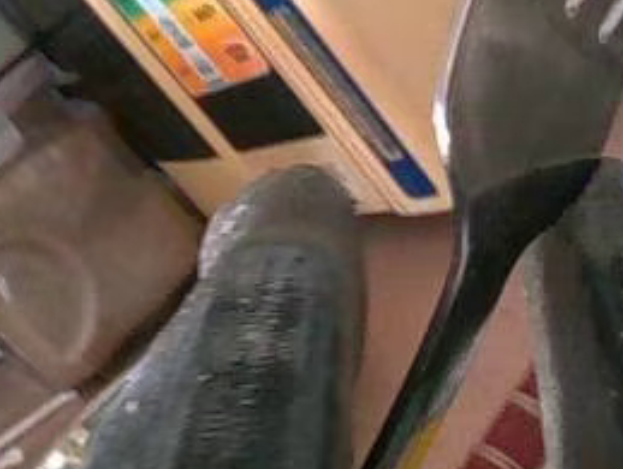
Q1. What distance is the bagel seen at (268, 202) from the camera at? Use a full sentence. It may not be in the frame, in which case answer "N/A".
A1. N/A

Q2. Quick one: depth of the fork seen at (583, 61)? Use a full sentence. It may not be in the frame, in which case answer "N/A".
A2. The fork seen at (583, 61) appears at a camera distance of 9 cm.

